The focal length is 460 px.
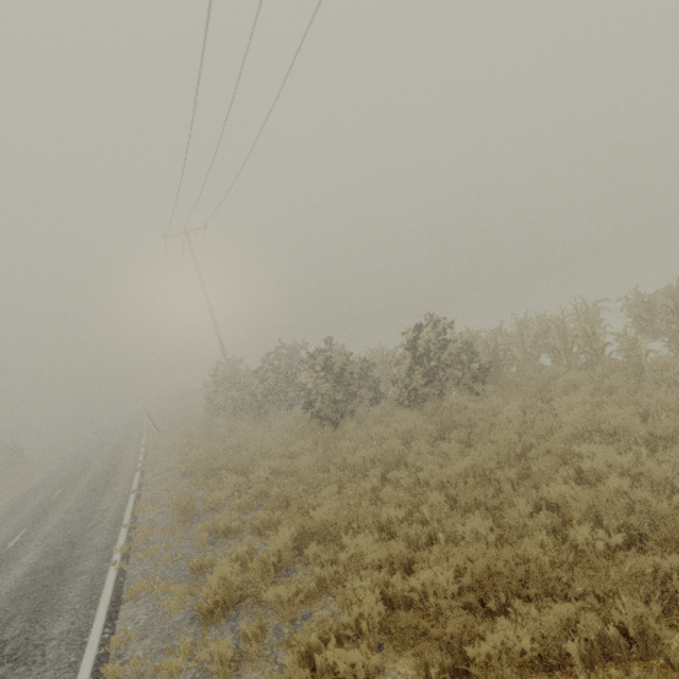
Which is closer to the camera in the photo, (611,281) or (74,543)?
(74,543)

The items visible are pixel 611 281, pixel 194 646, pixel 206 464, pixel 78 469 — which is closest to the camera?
pixel 194 646

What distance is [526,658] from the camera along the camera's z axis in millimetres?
4203

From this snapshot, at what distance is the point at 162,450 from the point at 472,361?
15732 millimetres

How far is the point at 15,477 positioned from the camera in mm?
29680

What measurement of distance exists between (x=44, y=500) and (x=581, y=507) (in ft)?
67.5

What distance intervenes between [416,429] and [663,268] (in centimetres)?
3052

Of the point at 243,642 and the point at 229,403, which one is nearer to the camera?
the point at 243,642

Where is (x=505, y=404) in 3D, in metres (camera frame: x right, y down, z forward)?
(3.82, 1.60, 11.24)

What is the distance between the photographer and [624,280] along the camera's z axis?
3463cm

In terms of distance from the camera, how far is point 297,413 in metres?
18.9

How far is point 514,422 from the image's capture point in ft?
33.4

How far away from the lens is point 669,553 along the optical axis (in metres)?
5.11

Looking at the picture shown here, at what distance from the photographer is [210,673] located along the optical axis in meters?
5.18

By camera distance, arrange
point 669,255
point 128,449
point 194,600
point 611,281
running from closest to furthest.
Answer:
1. point 194,600
2. point 128,449
3. point 611,281
4. point 669,255

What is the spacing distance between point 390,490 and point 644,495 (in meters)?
4.18

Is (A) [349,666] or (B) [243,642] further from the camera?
(B) [243,642]

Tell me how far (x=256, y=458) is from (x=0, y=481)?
27.6 m

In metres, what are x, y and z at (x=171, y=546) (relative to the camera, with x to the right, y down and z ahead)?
(-3.67, 4.55, 9.47)

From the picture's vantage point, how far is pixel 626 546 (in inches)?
220

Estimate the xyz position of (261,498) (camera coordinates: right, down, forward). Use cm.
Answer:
(-195, 395, 1097)
